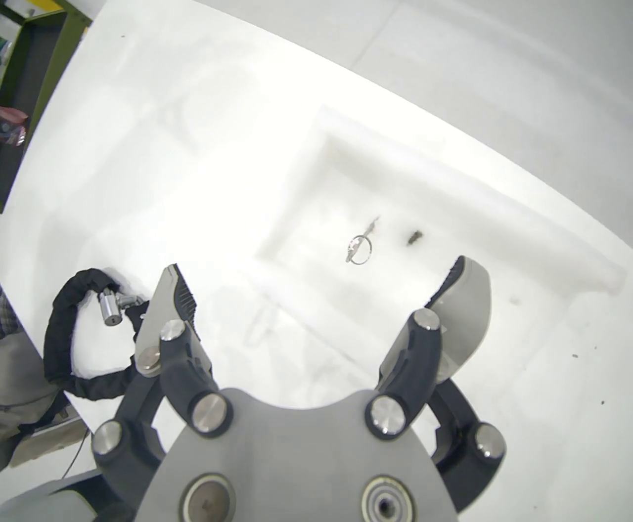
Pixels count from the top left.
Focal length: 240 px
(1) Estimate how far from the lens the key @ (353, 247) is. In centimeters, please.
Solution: 22.4cm
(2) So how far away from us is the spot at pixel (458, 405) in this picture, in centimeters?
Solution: 7.7cm
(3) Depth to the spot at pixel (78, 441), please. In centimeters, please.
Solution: 76.8cm
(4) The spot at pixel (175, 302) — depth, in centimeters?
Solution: 9.8cm
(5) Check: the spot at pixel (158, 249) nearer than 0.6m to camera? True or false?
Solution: true
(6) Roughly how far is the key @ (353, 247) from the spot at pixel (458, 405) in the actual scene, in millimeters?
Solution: 158mm
